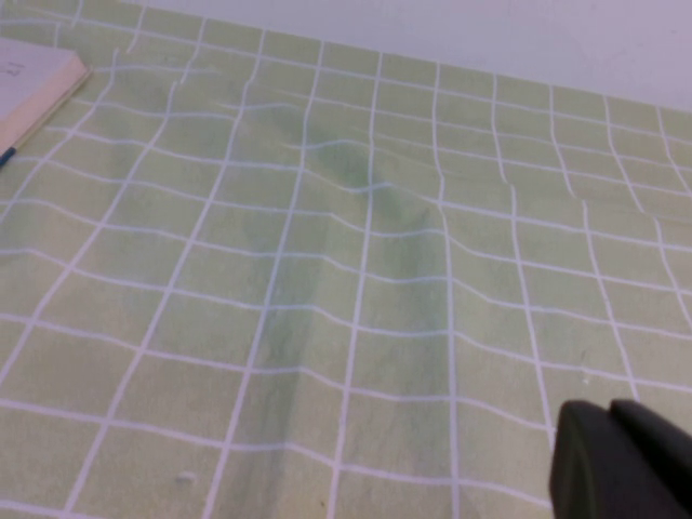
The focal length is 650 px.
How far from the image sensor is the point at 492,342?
328mm

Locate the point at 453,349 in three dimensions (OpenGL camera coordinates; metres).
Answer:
(0.053, -0.037, -0.318)

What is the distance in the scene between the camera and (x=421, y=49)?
1.802 feet

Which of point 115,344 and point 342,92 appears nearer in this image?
point 115,344

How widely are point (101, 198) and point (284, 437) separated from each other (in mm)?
177

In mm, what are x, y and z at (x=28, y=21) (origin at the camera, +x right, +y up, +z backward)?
(-232, 186, -484)

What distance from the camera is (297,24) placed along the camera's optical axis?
54.1 centimetres

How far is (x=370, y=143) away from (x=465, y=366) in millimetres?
196

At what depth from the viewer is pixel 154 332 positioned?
0.970ft

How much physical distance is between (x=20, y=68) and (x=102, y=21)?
11.3cm

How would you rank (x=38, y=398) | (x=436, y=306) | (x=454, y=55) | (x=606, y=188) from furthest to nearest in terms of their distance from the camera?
(x=454, y=55)
(x=606, y=188)
(x=436, y=306)
(x=38, y=398)

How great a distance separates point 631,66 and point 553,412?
0.37 m

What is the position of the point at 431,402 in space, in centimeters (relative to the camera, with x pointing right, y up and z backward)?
(3.9, -5.8, -29.3)

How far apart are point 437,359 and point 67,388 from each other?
16.2 cm

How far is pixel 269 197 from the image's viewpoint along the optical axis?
0.38 m

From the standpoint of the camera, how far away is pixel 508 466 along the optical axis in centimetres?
27.7

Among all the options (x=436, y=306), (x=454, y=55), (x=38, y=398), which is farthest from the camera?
(x=454, y=55)

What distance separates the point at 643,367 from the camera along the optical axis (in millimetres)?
336

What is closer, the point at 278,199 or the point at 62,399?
the point at 62,399

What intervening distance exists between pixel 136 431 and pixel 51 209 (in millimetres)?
147

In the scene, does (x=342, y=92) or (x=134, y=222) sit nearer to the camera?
(x=134, y=222)

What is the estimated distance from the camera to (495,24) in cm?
53.5

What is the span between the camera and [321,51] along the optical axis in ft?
1.75
